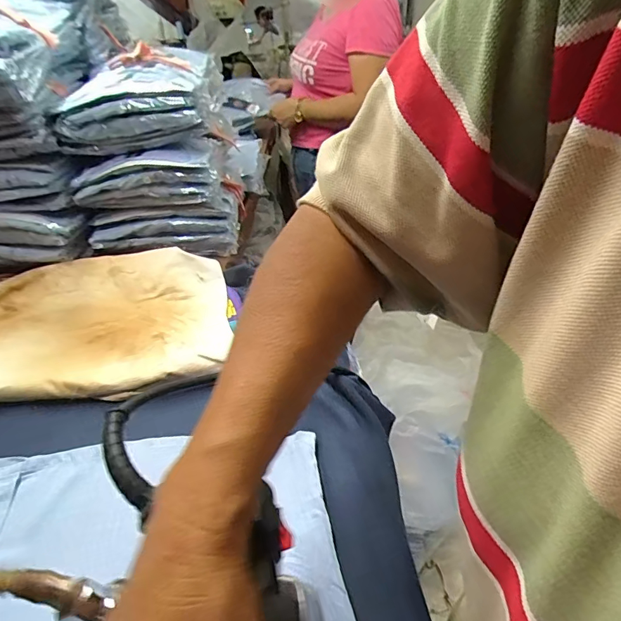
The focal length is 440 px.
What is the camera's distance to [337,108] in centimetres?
123.3

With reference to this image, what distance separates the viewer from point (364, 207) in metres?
0.226

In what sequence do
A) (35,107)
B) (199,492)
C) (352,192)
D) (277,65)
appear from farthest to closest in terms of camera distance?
(277,65) → (35,107) → (352,192) → (199,492)

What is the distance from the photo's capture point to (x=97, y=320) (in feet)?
1.872

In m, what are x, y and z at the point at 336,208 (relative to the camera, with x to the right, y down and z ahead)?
(0.014, -0.054, 0.235)

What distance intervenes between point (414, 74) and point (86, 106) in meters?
0.575

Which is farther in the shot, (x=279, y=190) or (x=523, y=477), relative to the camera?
(x=279, y=190)

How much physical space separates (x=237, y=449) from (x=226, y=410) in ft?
0.063

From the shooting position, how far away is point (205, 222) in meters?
0.686

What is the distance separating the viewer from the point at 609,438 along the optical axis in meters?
0.149

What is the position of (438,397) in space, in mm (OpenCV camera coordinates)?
(321, 219, 1111)

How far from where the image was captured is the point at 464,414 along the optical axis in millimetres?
1127

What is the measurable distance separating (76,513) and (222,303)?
295mm

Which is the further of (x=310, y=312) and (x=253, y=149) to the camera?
(x=253, y=149)

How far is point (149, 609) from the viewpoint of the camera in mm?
164

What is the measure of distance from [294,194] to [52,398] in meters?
2.140

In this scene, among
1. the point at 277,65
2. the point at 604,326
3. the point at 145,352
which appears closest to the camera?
the point at 604,326

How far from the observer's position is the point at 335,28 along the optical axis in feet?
3.781

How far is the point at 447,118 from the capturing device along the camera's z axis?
0.622 feet

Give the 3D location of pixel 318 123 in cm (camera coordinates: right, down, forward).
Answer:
(2.3, -53.3, 126.2)

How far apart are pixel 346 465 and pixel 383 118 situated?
30.0 centimetres

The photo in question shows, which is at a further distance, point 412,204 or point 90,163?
point 90,163

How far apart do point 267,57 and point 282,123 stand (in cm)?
145.4
